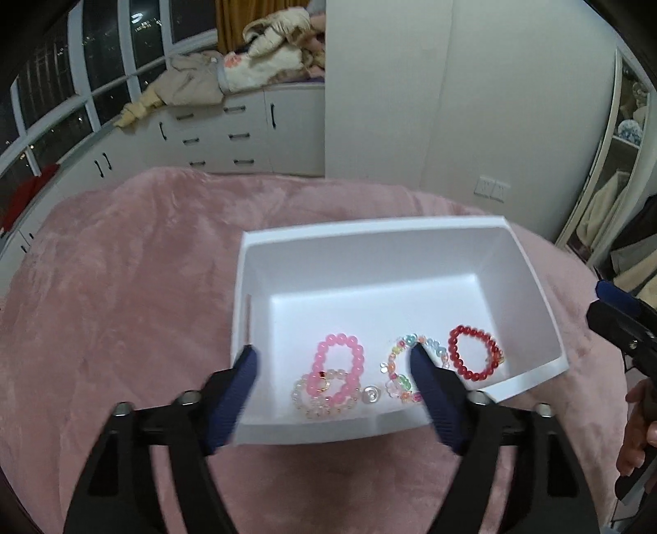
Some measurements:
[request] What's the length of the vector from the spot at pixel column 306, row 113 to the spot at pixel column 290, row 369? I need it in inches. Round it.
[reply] Around 47 inches.
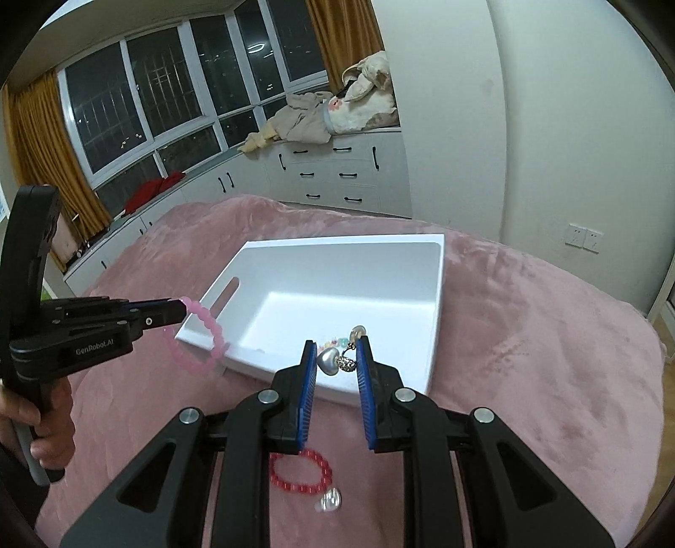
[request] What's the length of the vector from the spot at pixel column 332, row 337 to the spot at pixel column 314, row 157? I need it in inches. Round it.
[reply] Around 59 inches.
